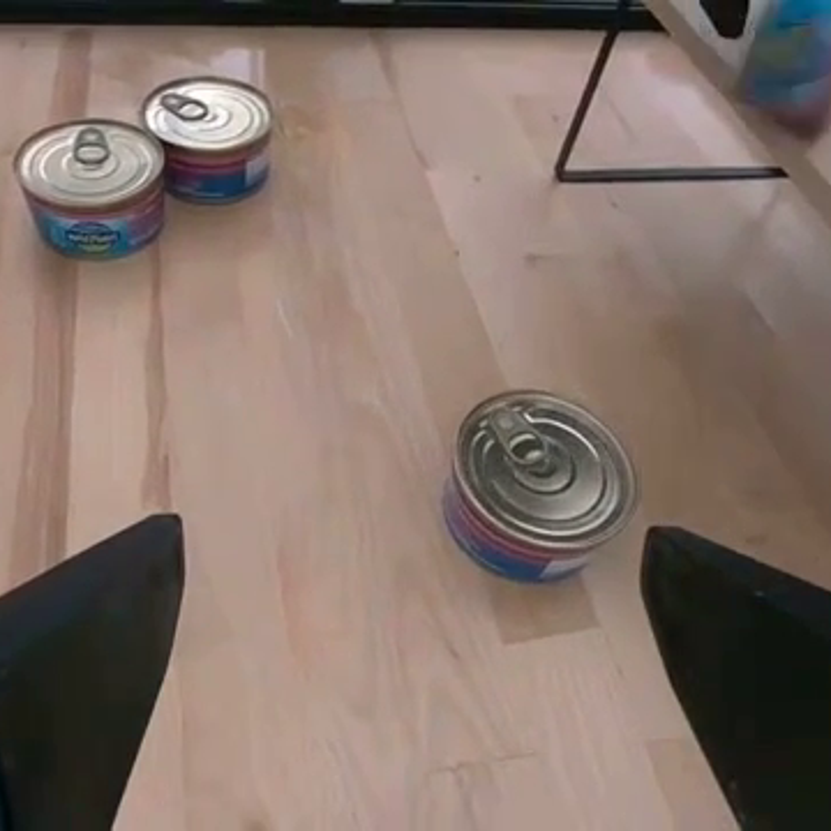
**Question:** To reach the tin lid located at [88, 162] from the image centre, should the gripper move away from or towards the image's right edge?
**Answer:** away from

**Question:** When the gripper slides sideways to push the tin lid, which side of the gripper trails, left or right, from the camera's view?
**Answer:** right

